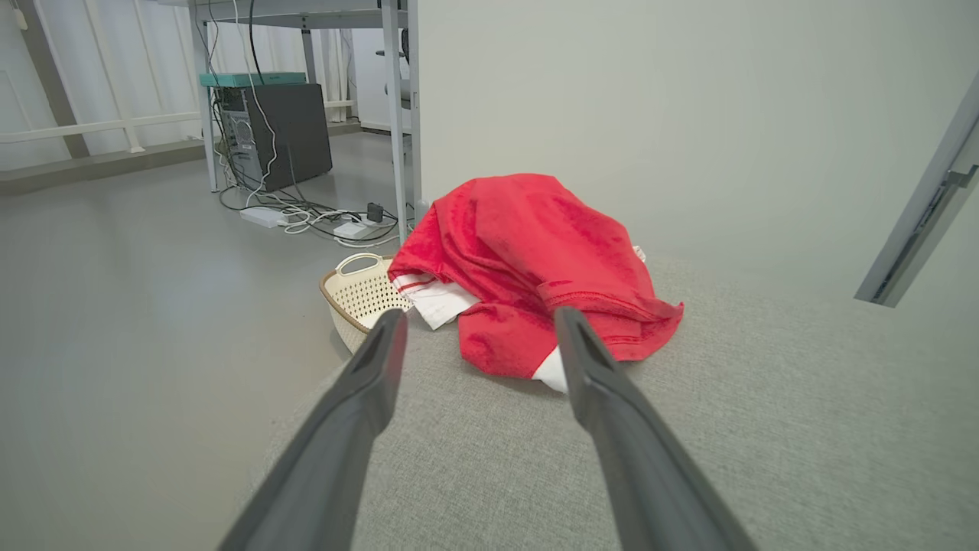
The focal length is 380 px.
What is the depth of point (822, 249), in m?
0.662
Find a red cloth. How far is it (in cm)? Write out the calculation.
Location: (511, 239)
Edge pixels: (461, 354), (609, 217)
Apparent size = √((609 − 461)² + (354 − 217)²) = 202 px
True size ≈ 16.0 cm
Distance = focal length × true size ÷ apparent size = 380 × 16.0 ÷ 202 = 30.1 cm
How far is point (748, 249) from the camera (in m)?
0.721
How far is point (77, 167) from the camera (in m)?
1.838
